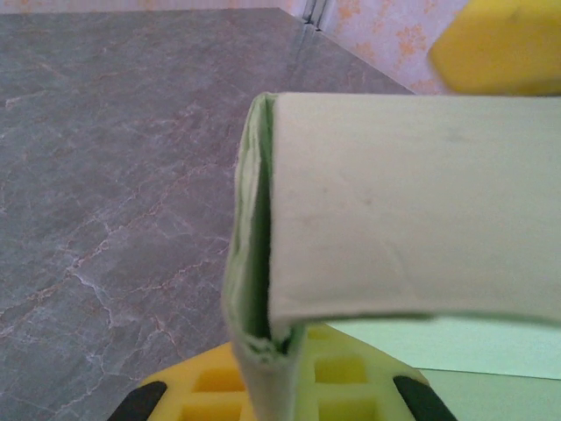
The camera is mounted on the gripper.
* **the point at (74, 266) camera depth:** 0.19 m
* **the point at (512, 70) depth estimate:** 0.09 m
* **distance camera to the point at (146, 389):** 0.06 m
